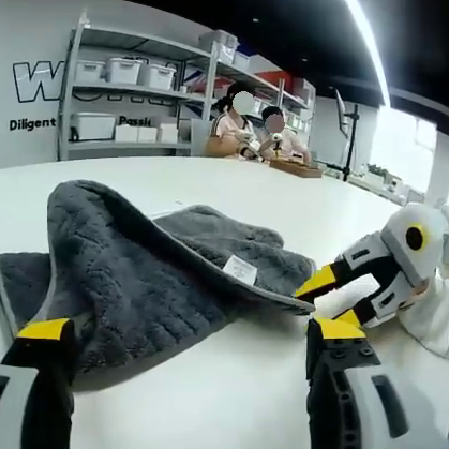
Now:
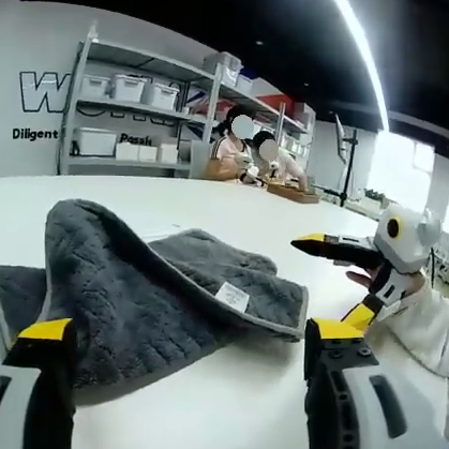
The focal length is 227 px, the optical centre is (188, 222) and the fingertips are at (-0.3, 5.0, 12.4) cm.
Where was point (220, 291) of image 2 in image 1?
[228, 264]
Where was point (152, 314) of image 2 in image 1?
[159, 291]
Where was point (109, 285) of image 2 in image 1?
[114, 263]
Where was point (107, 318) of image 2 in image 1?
[113, 297]
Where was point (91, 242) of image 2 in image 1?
[94, 221]
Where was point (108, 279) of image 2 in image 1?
[112, 257]
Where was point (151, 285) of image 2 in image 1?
[157, 261]
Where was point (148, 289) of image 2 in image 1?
[154, 266]
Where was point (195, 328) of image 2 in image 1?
[203, 303]
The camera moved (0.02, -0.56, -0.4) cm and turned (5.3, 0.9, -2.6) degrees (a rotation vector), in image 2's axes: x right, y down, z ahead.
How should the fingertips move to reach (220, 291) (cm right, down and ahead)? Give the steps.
Match in image 1: (228, 264)
Lens distortion: small
Without the rotation = (228, 264) rotated by (-5.3, -0.9, 2.6) degrees = (223, 288)
Disparity in x = 223 - 220 = 3 px, too small to triangulate
Estimated depth ≈ 20.4 cm
Right of the camera ≈ 3.0 cm
Down from the camera ≈ 6.5 cm
Offset = (right, down, depth) - fingertips = (3.0, 6.5, 20.4) - (-0.3, 5.0, 12.4) = (3.3, 1.5, 8.0) cm
Is that point where the fingertips would close? no
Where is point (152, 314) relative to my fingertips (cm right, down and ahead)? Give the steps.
Match in image 1: (159, 291)
Lens distortion: small
Without the rotation = (159, 291) rotated by (-5.3, -0.9, 2.6) degrees = (151, 313)
Disparity in x = 151 - 152 = -1 px, too small to triangulate
Estimated depth ≈ 17.7 cm
Right of the camera ≈ -3.0 cm
Down from the camera ≈ 7.7 cm
Offset = (right, down, depth) - fingertips = (-3.0, 7.7, 17.7) - (-0.3, 5.0, 12.4) = (-2.7, 2.7, 5.3) cm
Is that point where the fingertips would close? no
